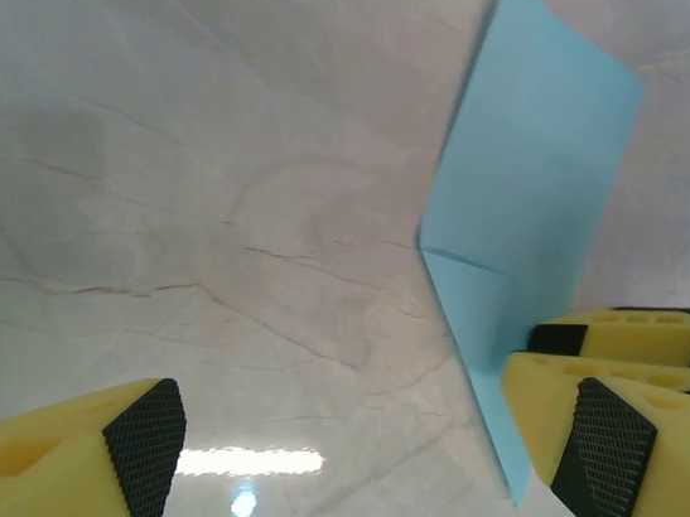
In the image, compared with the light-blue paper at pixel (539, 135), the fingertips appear lower.
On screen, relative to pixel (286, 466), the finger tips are higher.
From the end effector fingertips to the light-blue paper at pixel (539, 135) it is 143 mm.
